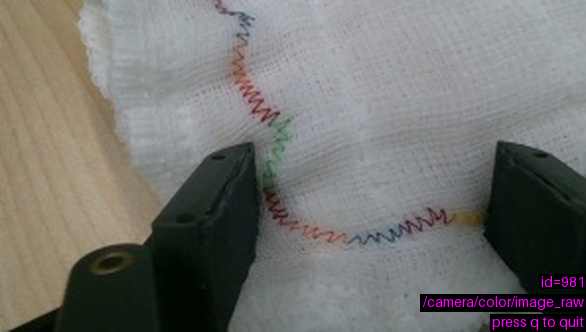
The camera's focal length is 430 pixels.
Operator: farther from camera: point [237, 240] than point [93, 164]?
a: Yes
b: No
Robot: b: No
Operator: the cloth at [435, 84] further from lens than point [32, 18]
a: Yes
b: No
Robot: b: No
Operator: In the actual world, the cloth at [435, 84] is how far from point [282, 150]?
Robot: 0.04 m
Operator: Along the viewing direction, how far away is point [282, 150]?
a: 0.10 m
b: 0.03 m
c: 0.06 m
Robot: a: 0.10 m
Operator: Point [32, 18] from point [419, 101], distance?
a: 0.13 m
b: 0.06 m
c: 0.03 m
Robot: a: 0.13 m
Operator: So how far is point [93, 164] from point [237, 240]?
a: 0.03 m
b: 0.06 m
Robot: b: 0.06 m
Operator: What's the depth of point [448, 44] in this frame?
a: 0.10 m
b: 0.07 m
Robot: a: 0.10 m
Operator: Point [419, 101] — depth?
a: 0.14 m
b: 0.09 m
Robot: b: 0.09 m
